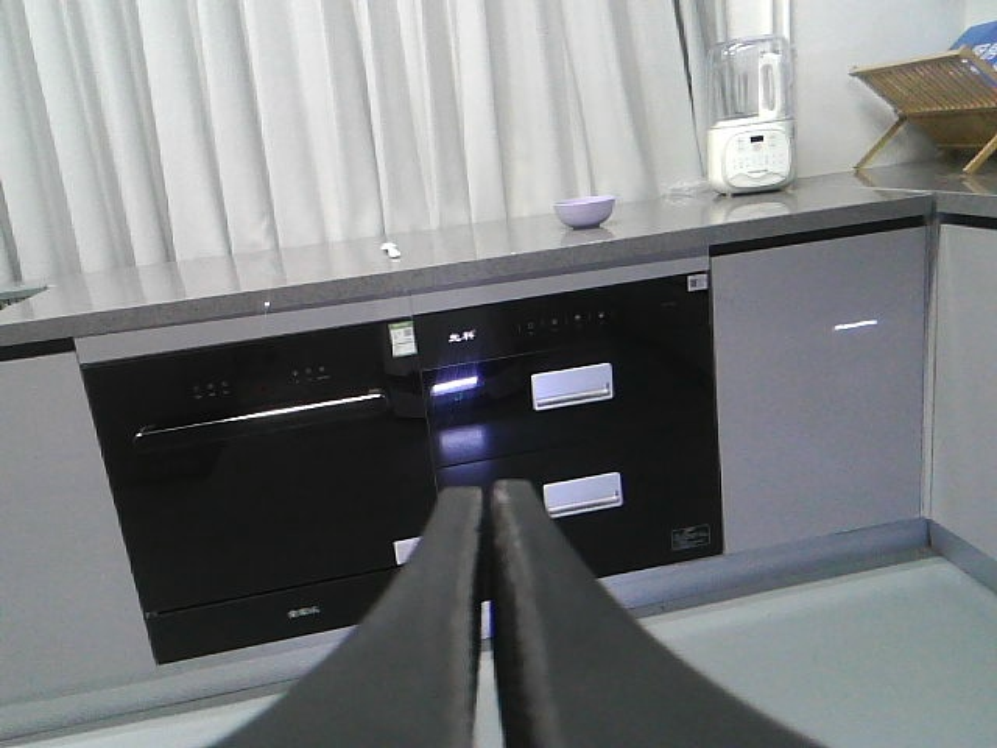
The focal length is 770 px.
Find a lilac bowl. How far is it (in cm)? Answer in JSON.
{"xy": [584, 209], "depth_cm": 160.4}
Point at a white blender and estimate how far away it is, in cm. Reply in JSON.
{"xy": [746, 117], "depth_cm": 187.4}
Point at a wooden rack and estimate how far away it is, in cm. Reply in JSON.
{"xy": [935, 100], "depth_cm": 190.9}
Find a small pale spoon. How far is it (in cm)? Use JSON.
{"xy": [388, 250], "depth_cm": 164.2}
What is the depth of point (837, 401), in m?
1.62
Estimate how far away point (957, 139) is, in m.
2.01
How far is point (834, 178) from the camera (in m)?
1.97
